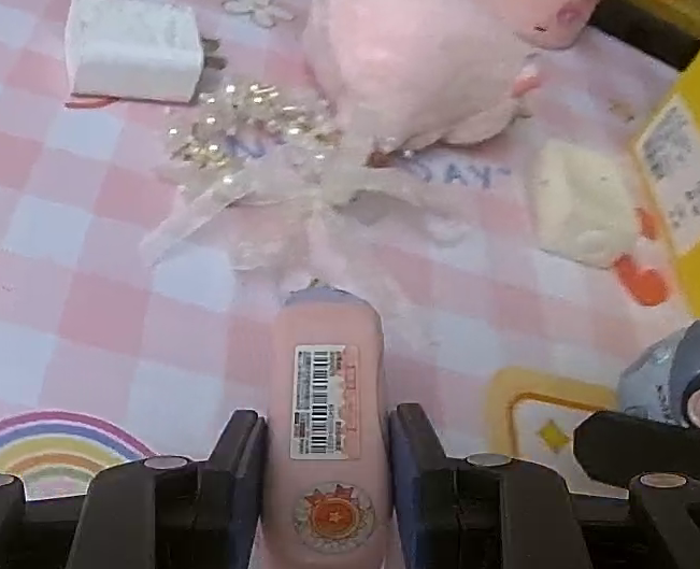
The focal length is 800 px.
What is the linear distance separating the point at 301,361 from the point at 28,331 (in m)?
0.115

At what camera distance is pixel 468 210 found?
1.178 ft

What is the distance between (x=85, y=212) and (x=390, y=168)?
142 millimetres

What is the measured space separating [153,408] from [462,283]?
0.144 meters

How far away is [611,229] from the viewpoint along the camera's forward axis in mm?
352

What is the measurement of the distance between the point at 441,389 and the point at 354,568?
0.523 feet

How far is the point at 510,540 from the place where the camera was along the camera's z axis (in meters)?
0.085

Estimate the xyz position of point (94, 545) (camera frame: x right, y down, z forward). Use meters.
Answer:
(-0.027, 0.029, 0.081)

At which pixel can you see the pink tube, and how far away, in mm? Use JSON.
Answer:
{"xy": [328, 449], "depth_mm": 144}

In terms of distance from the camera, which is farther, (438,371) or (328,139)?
(328,139)

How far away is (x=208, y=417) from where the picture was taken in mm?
241

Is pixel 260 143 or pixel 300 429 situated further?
pixel 260 143

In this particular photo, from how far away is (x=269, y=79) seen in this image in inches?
14.14

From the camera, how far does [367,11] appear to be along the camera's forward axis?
311mm

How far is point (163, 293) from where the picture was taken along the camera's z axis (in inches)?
10.37

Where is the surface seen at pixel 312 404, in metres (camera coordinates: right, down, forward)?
(-0.007, 0.023, 0.151)

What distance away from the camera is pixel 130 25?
0.300 meters

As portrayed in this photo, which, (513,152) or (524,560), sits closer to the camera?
(524,560)
